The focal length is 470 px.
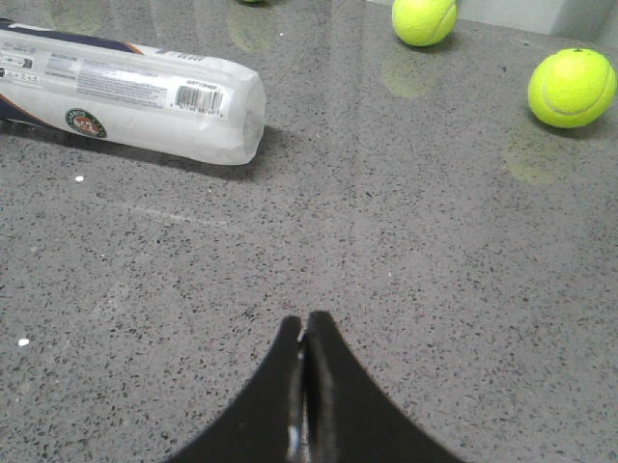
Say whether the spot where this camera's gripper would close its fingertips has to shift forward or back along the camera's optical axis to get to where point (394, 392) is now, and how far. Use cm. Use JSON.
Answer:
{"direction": "forward", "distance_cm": 13.2}

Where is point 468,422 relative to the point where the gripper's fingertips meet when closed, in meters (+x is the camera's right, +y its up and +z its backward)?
(0.078, -0.069, -0.123)

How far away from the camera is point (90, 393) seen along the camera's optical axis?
23.9 cm

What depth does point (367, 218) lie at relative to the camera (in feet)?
1.101

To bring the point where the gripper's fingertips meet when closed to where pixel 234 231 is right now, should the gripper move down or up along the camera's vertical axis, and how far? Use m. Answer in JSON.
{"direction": "up", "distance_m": 0.025}

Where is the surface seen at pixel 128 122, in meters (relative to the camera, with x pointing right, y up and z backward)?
(-0.124, 0.069, -0.335)

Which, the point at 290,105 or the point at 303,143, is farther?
the point at 290,105

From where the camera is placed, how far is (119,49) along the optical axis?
0.336 m

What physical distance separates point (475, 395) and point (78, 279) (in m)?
0.234

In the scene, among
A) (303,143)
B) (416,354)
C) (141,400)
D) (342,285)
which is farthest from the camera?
(303,143)

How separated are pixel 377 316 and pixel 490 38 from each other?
41.8cm

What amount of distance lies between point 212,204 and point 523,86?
339 millimetres

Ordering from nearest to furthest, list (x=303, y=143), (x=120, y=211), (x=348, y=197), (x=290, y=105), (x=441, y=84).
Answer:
(x=120, y=211), (x=348, y=197), (x=303, y=143), (x=290, y=105), (x=441, y=84)

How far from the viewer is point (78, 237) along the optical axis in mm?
309

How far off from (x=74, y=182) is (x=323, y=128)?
0.657 feet

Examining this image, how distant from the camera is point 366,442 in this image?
6.5cm

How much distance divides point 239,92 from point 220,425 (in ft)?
0.920

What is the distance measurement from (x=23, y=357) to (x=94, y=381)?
4.2cm

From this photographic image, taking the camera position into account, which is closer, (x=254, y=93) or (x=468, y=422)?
(x=468, y=422)

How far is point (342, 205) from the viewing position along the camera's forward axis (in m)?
0.344

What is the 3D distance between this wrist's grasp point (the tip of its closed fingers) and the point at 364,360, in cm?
15.2

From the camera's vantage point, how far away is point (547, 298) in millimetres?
295

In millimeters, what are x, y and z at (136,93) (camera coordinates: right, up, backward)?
(-115, 86, -325)

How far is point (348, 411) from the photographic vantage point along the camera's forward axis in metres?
0.073

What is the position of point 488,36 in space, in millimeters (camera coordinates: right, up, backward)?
(211, 214, -556)

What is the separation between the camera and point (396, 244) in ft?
1.050

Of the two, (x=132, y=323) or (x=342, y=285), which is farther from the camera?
(x=342, y=285)
